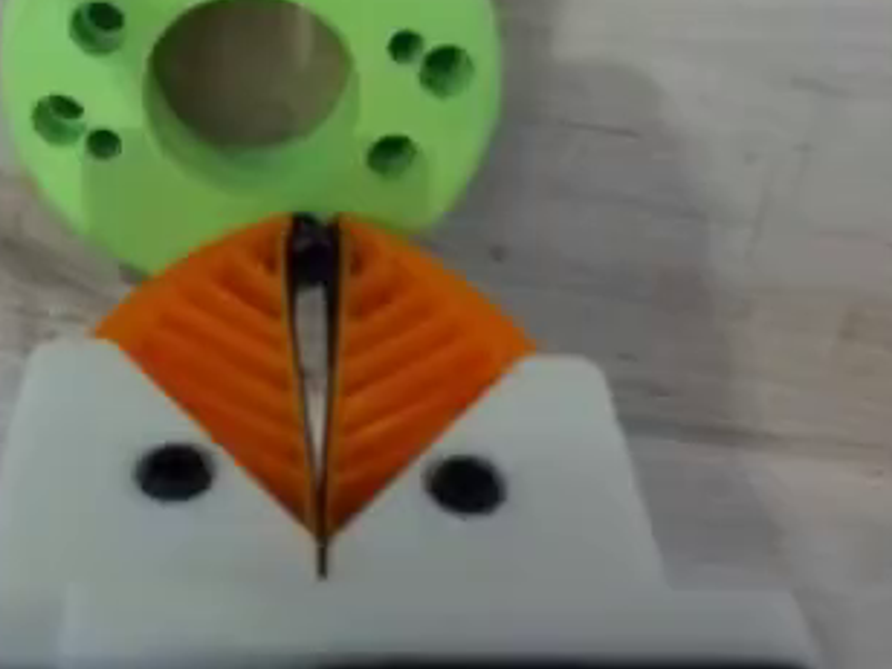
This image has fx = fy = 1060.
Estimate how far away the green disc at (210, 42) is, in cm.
18.4
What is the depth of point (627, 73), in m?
0.209
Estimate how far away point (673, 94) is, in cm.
21.1
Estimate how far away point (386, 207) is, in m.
0.198
